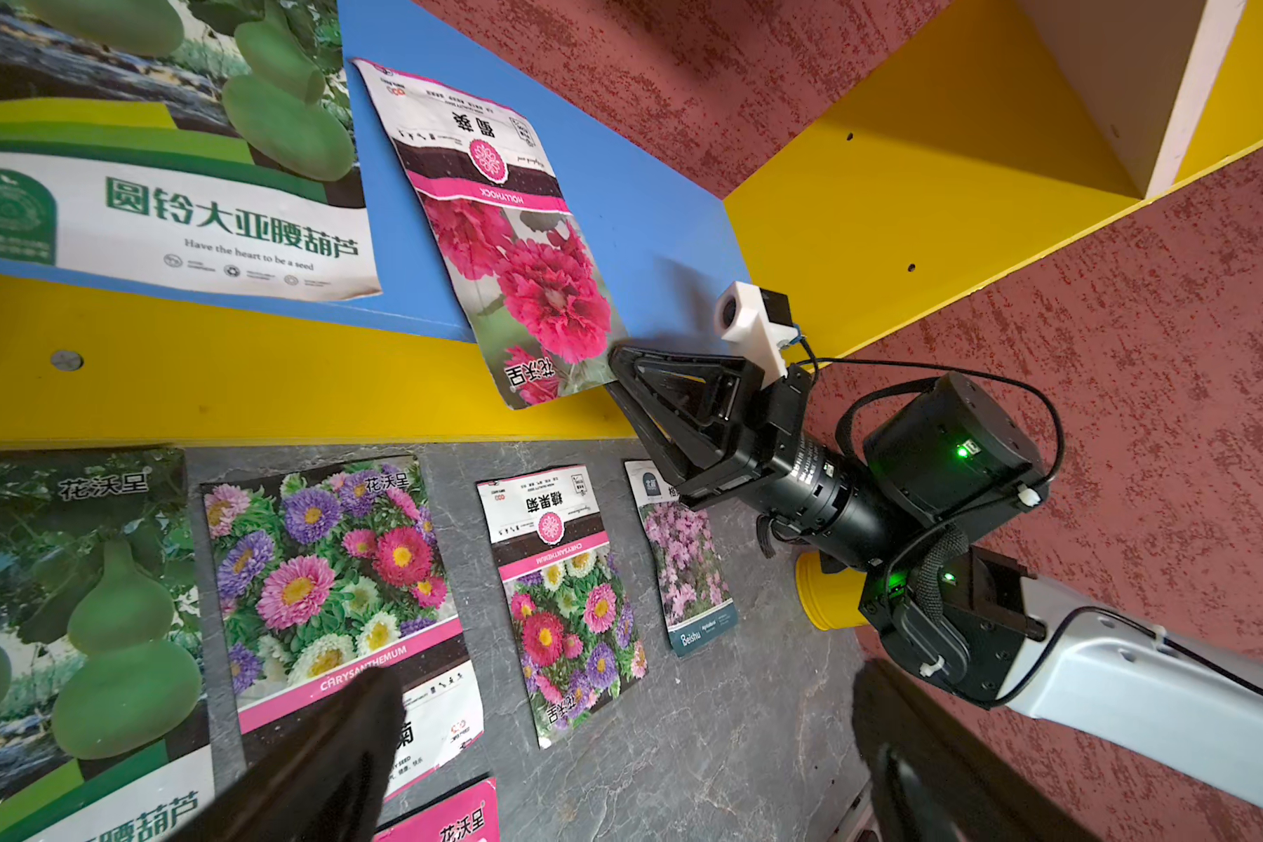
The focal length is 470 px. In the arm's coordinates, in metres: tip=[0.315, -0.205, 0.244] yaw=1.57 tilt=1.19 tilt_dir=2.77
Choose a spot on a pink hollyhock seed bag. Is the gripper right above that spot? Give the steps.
Pink hollyhock seed bag: at (520, 264)
Going straight down, the gripper lands at: (314, 722)
Error right in the image ≈ 0.000 m
Error up in the image ≈ 0.187 m
Image right, in the arm's axes = (cos(yaw), sin(yaw)) = (cos(1.57), sin(1.57)) = (0.001, 1.000)
Image up, in the arm's axes = (-sin(yaw), cos(yaw)) = (-1.000, 0.001)
Move = error right * image right + error up * image up = 0.000 * (0.001, 1.000) + 0.187 * (-1.000, 0.001) = (-0.187, 0.000) m
Target = tip + move = (0.315, -0.205) + (-0.187, 0.000) = (0.128, -0.205) m
Distance to move = sqrt((-0.187)^2 + 0.000^2) = 0.187 m
Lined up (within 0.02 m)? 0.187 >= 0.02, so no
